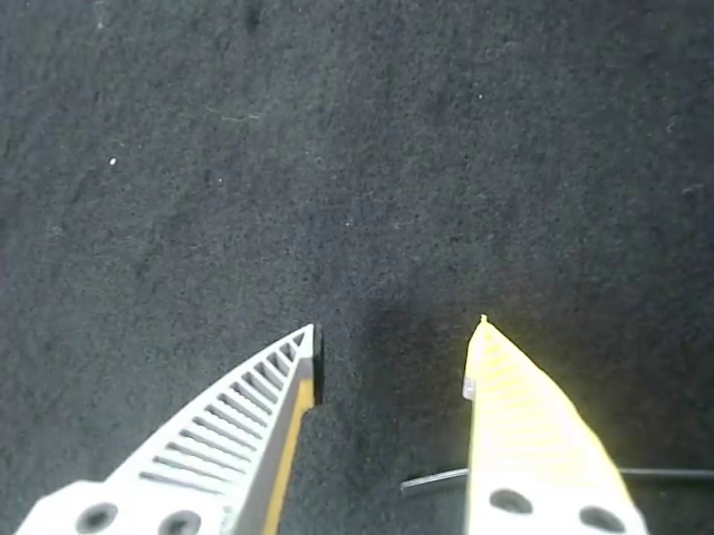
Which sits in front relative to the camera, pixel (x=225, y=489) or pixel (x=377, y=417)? pixel (x=225, y=489)
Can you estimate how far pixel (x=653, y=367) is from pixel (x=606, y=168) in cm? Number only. 5.0
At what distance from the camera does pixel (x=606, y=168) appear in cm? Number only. 12.8
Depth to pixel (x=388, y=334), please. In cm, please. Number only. 13.9
